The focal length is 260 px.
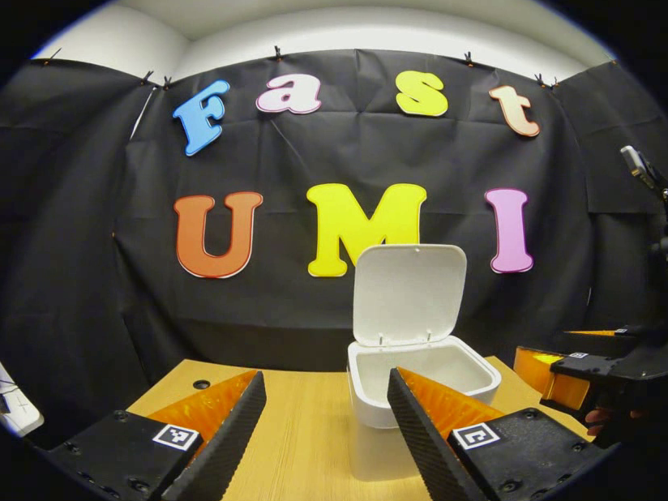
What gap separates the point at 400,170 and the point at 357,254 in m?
0.356

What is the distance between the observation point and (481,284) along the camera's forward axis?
76.0 centimetres

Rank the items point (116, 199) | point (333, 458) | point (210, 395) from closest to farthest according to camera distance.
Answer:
1. point (210, 395)
2. point (333, 458)
3. point (116, 199)

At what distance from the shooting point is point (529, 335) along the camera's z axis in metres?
0.787

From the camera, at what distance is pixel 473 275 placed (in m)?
0.758

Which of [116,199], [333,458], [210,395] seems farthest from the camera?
[116,199]

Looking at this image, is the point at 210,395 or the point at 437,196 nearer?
the point at 210,395

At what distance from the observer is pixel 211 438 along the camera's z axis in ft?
0.203

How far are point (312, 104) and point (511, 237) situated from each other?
89.9cm

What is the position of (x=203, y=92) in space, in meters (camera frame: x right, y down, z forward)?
(-0.545, -0.771, 0.808)

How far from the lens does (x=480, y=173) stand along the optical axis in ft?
2.536

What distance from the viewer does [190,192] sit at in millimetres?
817

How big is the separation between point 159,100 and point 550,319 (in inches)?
76.73

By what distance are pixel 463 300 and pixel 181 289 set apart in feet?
3.160

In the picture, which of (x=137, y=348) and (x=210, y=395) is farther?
(x=137, y=348)

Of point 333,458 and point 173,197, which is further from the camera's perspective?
point 173,197

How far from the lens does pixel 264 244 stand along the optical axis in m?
0.822

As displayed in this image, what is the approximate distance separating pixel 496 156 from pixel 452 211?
31.5 centimetres

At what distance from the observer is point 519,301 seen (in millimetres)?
779

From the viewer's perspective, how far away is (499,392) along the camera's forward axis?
17.00 inches

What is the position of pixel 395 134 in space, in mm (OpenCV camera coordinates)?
(216, -469, 825)

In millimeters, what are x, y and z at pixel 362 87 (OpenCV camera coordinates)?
(111, -725, 822)

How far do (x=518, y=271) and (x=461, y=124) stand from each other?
2.155 feet
